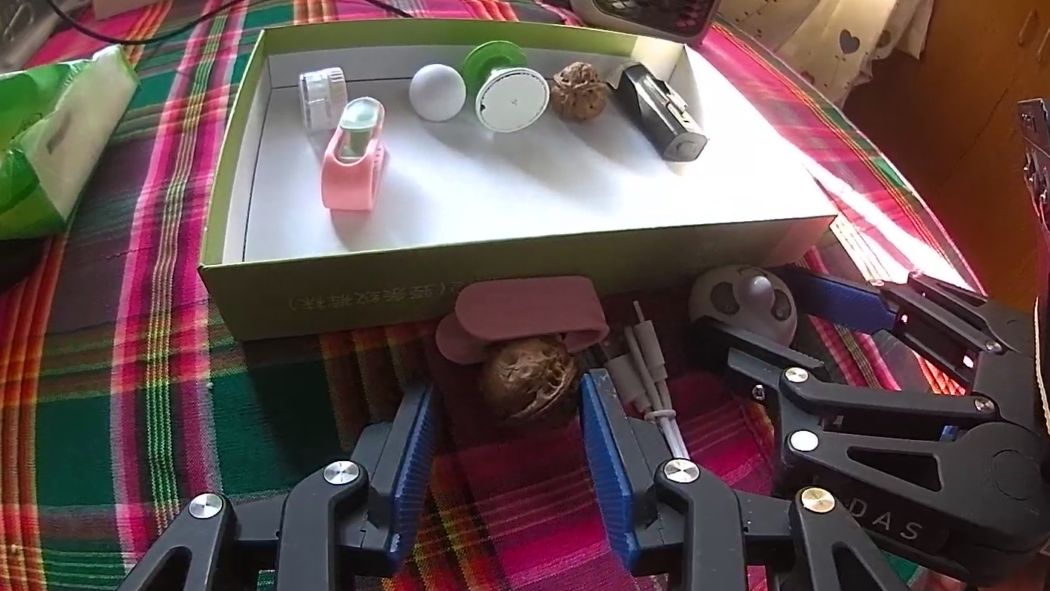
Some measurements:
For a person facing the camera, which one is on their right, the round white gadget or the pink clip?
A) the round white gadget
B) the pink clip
B
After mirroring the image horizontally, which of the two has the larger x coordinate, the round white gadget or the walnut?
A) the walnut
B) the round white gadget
A
